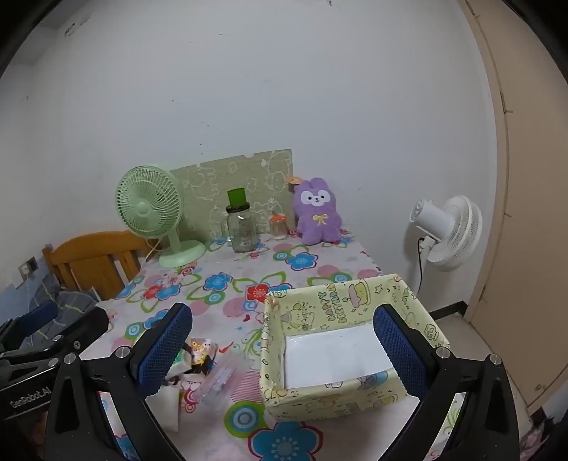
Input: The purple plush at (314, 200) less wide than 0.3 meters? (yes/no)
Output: yes
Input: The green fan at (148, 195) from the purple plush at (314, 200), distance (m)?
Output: 0.471 meters
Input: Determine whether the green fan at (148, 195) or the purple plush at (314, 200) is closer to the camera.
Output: the green fan
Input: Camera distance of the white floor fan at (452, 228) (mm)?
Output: 573 millimeters
